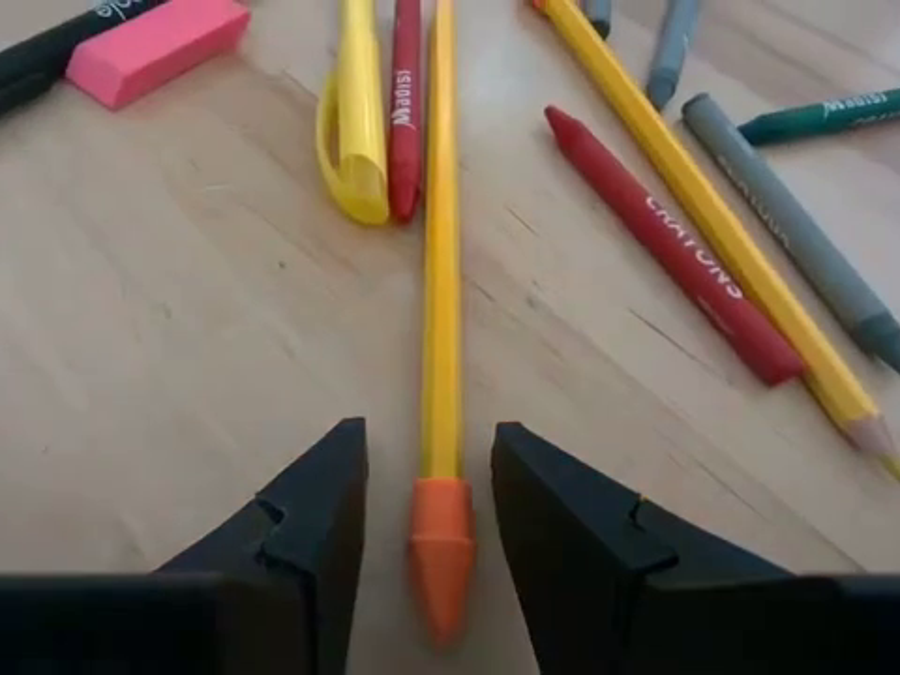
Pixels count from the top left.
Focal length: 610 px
How far apart sideways are the gripper tips and the pink eraser at (134,57), and in what direction?
7.3 cm to the left

Distance of the yellow pencil at (835,385) from the gripper fingertips?
8.2 cm

State the lateral offset of the dark green crayon at (835,115) with respect to the gripper tips.
11.5 cm to the right

